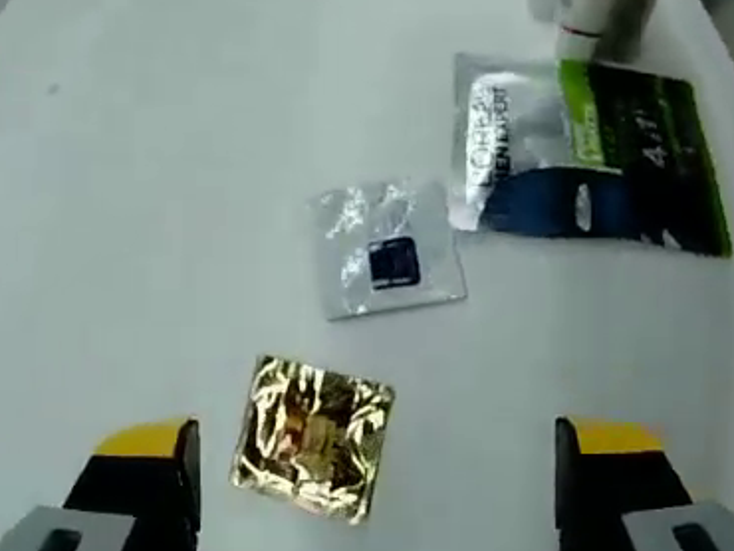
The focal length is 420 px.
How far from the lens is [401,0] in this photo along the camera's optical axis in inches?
9.66

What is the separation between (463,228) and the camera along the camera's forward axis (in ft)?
0.62

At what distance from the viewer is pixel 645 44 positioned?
20.7 cm

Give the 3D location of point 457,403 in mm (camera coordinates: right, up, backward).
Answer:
(37, -53, -167)

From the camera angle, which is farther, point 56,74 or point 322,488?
point 56,74

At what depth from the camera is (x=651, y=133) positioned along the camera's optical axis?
0.605ft

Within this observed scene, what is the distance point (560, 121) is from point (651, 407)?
0.15 metres

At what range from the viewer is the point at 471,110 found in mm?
208

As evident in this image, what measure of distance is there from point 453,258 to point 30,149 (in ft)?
1.18

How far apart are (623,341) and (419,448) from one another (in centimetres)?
10.1

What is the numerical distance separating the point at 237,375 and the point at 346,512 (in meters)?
0.08

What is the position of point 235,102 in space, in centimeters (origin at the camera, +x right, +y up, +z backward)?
(-8.2, 10.7, -23.7)

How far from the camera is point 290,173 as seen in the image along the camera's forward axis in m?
0.21

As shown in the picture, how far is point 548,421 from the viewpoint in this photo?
0.16 metres

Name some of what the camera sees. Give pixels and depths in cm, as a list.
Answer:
- dark square (385, 250): 19.1 cm
- gold foil sachet (316, 439): 17.1 cm

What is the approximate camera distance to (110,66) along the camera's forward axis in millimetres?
283

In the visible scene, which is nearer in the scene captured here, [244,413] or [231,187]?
[244,413]

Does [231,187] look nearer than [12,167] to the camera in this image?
Yes
